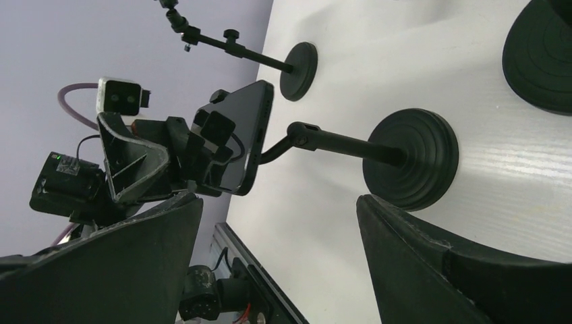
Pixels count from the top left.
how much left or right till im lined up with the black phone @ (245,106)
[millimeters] left by 22
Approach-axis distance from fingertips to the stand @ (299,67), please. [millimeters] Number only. 398
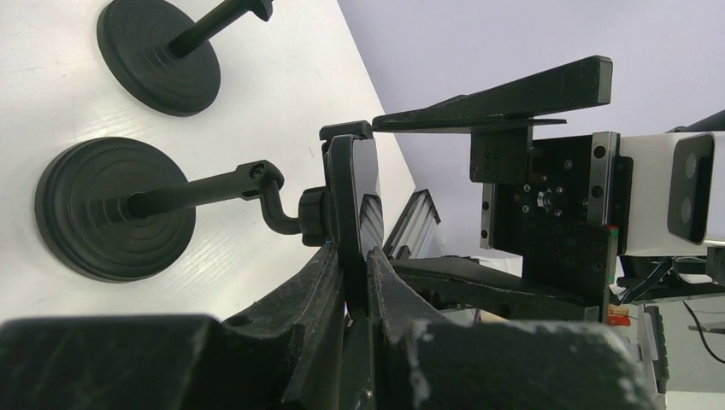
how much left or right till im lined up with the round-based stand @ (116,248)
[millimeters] left by 182
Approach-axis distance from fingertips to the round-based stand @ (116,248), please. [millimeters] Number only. 66
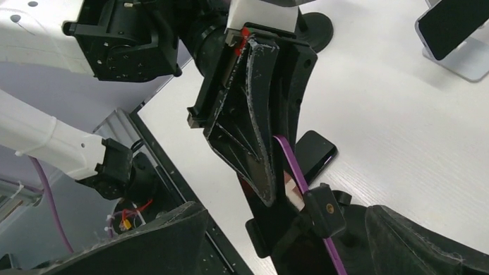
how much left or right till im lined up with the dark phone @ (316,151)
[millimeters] right by 45
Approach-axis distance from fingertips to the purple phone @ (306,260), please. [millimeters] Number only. 12
